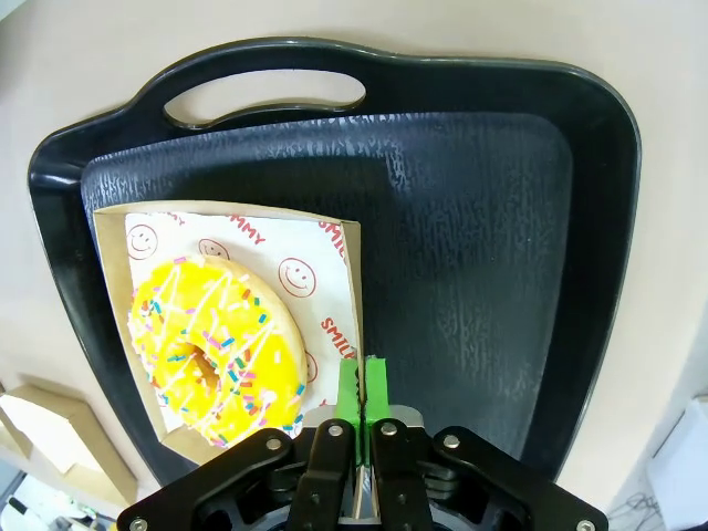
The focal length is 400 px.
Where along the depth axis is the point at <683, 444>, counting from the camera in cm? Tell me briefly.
About 115.8 centimetres from the camera.
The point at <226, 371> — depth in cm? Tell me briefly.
Its depth is about 15.7 centimetres.
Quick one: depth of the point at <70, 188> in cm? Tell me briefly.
I'd say 18.3 centimetres.
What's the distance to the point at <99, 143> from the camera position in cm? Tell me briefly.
16.2 centimetres from the camera.
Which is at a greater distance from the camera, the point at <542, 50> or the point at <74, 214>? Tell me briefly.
The point at <74, 214> sits farther back.
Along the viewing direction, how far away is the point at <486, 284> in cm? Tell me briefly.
17.4 centimetres or so.
